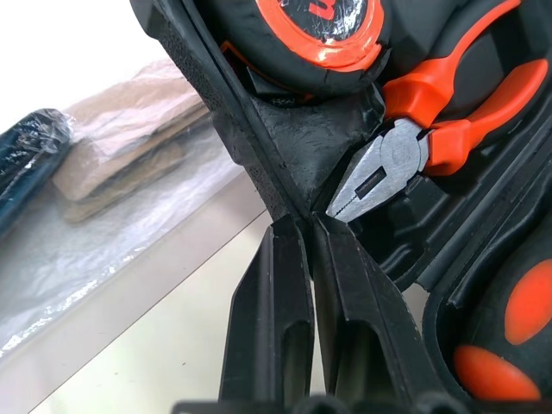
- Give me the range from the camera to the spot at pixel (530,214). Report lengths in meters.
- The depth is 0.123 meters.
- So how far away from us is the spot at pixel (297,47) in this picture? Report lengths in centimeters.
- Looks like 8.8 centimeters.
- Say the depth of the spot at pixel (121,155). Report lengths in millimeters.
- 262 millimeters.
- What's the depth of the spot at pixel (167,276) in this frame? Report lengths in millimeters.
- Estimated at 188 millimeters.
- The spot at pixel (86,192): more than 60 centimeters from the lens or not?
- no
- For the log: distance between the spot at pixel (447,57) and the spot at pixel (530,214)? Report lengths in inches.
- It's about 2.5 inches.
